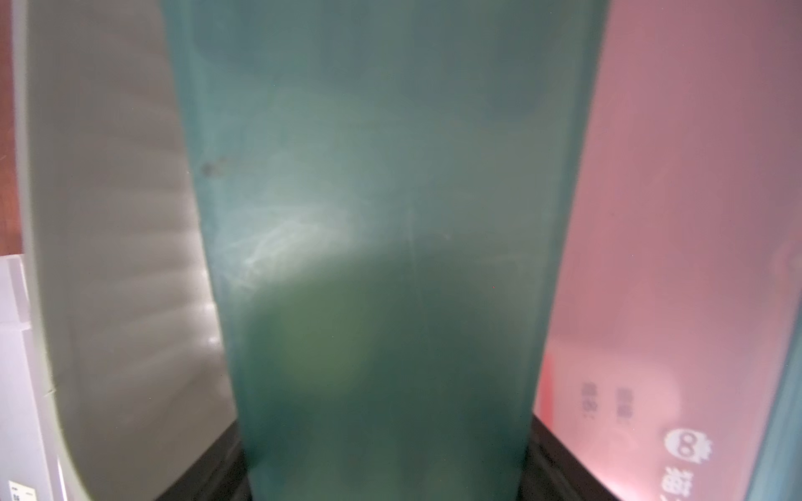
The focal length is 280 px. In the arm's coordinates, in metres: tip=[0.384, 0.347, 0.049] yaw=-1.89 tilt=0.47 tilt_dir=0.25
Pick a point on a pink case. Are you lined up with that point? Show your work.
Pink case: at (672, 261)
Spot straight below the gripper: (405, 378)
Gap right in the image ≈ 0.083 m
Gap up in the image ≈ 0.048 m
Image right, in the arm's axes = (cos(yaw), sin(yaw)) = (cos(-1.89), sin(-1.89)) = (-0.314, -0.949)
Image up, in the arm's axes = (-sin(yaw), cos(yaw)) = (0.949, -0.314)
Move = gap right × image right + gap up × image up = 0.083 × (-0.314, -0.949) + 0.048 × (0.949, -0.314) = (0.019, -0.094) m
Target = tip + move = (0.384, 0.347) + (0.019, -0.094) = (0.403, 0.253) m
Distance to move = √(0.019² + (-0.094)²) = 0.096 m
Lined up (within 0.02 m)? 0.096 ≥ 0.02, so no
